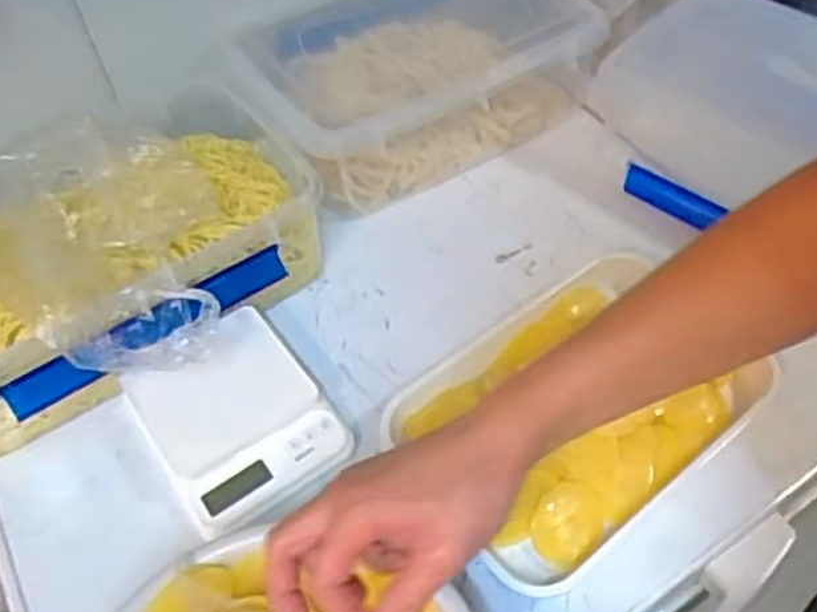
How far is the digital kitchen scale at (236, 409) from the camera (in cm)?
66.1
